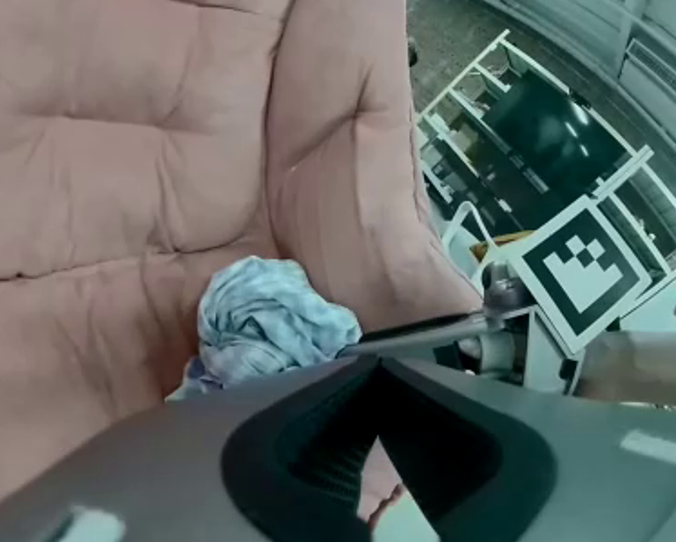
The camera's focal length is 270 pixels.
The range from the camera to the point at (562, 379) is 10.8cm.
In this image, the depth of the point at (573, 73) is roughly 202.5cm.
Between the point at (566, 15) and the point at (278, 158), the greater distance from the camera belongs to the point at (566, 15).
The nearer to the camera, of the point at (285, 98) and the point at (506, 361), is the point at (506, 361).
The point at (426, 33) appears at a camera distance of 313.6cm.
